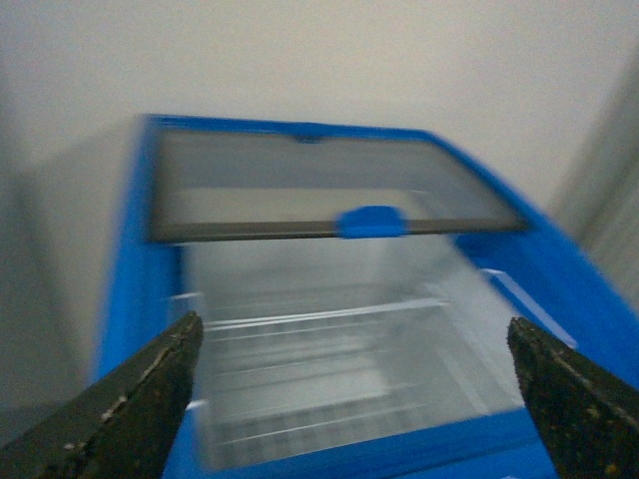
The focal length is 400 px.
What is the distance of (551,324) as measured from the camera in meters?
0.482

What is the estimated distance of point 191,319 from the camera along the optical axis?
9.4 cm

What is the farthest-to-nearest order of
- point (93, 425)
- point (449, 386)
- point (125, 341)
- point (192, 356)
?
point (449, 386), point (125, 341), point (192, 356), point (93, 425)

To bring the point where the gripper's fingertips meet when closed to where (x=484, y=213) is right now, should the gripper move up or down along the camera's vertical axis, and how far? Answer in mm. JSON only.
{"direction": "up", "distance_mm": 66}

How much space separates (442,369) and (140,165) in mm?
507

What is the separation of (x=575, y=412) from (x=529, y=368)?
14 mm

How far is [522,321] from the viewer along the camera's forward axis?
9.4 centimetres

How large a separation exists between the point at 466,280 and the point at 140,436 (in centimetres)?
57.1

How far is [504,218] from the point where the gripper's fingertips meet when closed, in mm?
503

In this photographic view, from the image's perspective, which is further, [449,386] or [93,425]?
[449,386]

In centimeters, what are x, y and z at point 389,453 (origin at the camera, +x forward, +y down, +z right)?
(28.7, 15.1, 5.1)

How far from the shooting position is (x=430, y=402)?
0.586 metres

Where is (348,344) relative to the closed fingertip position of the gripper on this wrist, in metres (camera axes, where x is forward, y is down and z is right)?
(0.562, 0.144, 0.041)

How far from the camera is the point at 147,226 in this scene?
0.392 meters

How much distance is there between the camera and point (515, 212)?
1.826ft

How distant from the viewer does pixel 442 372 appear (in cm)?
59.6

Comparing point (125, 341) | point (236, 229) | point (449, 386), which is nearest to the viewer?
point (125, 341)

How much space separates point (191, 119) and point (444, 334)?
515 mm

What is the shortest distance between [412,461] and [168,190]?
36.6cm

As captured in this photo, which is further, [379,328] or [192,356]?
[379,328]

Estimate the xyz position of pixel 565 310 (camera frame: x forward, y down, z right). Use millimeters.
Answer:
(478, 79, 298)

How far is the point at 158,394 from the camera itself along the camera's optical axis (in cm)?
7.8

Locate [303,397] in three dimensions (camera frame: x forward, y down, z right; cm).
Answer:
(58.7, 22.5, -2.4)

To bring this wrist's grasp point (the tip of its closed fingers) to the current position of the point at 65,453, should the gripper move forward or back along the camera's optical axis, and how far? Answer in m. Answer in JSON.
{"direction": "back", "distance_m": 0.044}

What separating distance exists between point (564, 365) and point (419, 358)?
0.584m

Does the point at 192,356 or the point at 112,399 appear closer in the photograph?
the point at 112,399

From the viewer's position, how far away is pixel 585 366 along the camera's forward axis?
7.8cm
